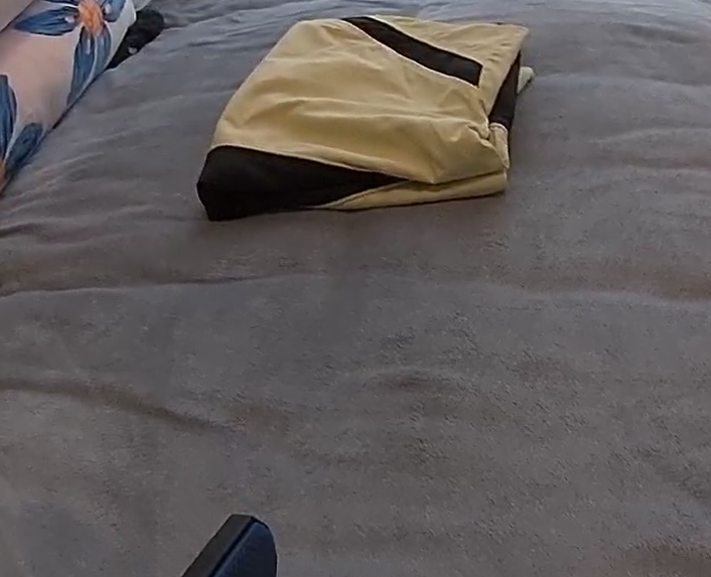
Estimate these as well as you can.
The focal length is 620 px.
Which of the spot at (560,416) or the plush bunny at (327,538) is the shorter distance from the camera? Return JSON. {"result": null}
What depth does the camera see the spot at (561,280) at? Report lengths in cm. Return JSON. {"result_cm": 40.1}
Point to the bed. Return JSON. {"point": [571, 321]}
